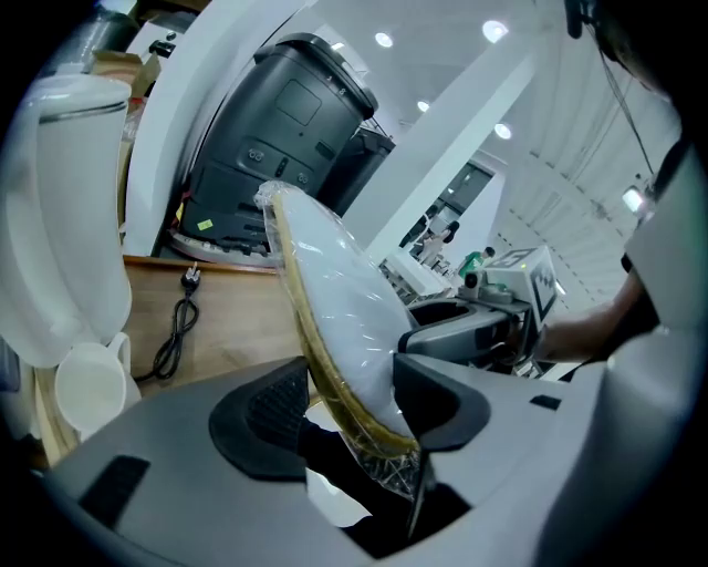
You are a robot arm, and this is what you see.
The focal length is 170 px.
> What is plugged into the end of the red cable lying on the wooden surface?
The cable is black, not red, and its visible plug is not connected to anything.
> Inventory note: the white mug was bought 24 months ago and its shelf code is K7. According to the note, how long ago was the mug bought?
24 months ago
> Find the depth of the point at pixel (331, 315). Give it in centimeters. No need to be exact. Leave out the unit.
10
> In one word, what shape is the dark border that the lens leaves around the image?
Circular
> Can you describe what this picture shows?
A fisheye view shows a gripper holding a white, tan-edged item in clear plastic above a wooden surface, with a mug, a black cable, large dark bins and people in a bright room behind.
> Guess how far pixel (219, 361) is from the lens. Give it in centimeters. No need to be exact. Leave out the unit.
19
